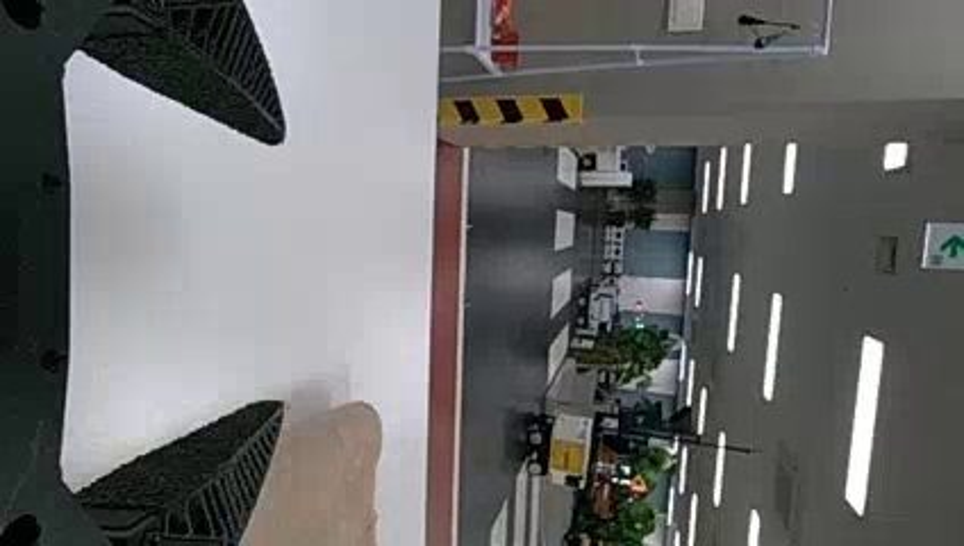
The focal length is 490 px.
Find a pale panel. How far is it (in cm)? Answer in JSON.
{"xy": [944, 244], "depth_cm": 239.6}
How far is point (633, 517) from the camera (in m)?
10.127
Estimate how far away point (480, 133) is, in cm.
247.5
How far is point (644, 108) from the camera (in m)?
1.917
